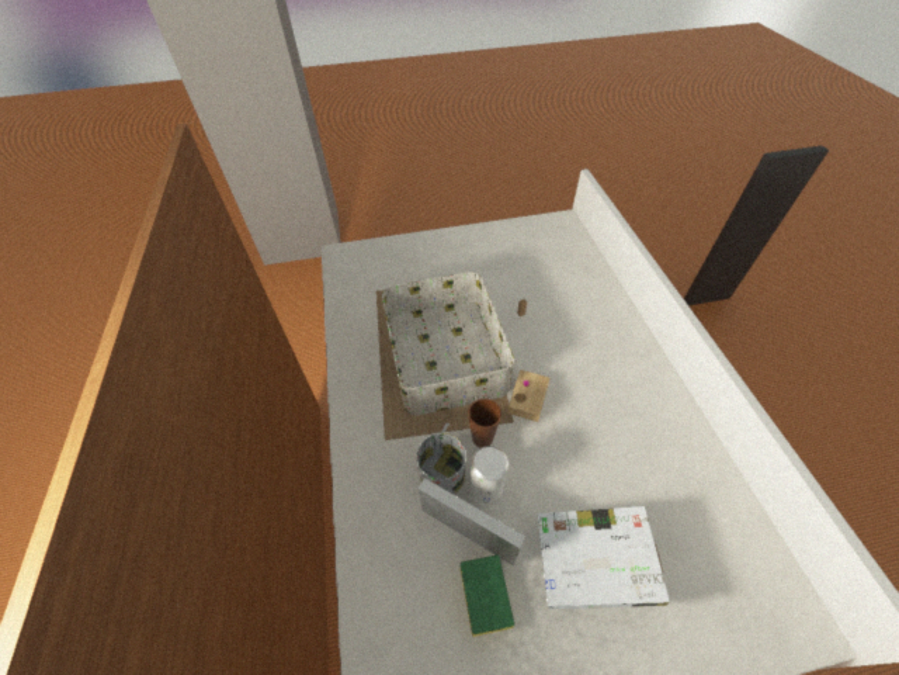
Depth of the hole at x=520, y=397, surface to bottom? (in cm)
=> 2 centimetres
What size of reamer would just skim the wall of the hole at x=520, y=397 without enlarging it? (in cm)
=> 3 centimetres
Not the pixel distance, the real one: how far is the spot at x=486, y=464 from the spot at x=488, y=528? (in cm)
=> 11 centimetres
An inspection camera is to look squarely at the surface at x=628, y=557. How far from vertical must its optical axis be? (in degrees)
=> 12°
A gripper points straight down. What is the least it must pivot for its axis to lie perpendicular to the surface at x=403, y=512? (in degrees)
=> 0°
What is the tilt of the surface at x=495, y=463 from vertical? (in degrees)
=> 90°
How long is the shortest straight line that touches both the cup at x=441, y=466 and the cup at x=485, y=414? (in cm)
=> 4 centimetres
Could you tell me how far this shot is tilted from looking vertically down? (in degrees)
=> 39°
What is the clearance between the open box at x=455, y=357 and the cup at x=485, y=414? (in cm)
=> 6 centimetres
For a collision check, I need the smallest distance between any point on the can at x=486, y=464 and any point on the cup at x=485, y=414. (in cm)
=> 4 centimetres
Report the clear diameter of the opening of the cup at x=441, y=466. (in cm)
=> 9 centimetres
